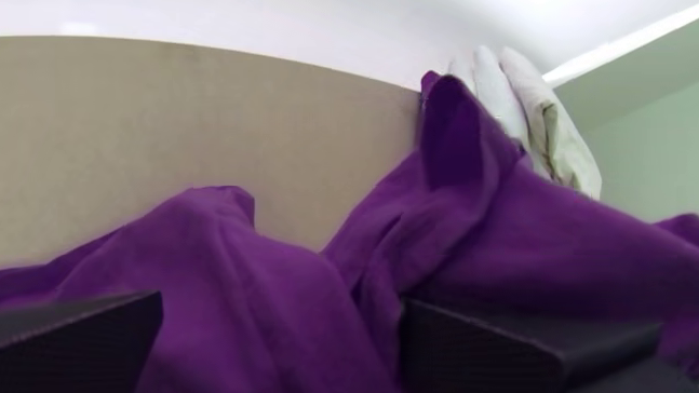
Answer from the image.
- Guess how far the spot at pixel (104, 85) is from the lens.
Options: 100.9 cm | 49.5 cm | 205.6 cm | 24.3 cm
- 24.3 cm
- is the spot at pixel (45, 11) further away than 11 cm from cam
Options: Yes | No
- Yes
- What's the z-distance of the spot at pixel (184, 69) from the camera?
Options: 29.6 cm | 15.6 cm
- 29.6 cm
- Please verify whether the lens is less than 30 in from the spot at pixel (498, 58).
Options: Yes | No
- Yes
